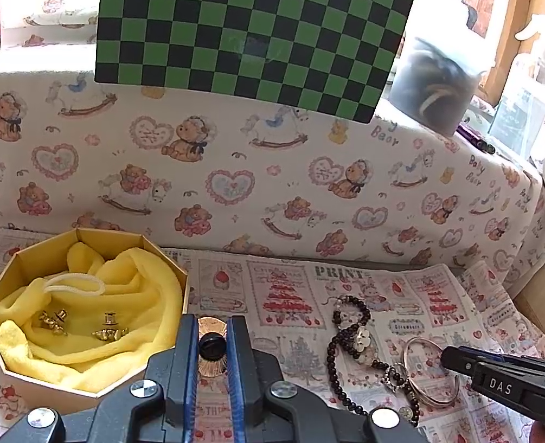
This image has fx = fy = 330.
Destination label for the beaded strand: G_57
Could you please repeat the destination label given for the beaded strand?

The destination label for the beaded strand is G_57.

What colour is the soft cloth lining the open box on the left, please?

The cloth lining the box is yellow.

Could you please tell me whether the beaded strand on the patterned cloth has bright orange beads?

No, the beads on the strand are mostly dark, close to black.

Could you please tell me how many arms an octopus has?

An octopus has eight arms.

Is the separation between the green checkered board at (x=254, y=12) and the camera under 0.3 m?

yes

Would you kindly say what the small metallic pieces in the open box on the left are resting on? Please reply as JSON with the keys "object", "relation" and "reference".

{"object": "small metallic pieces", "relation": "on", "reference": "folded cloth"}

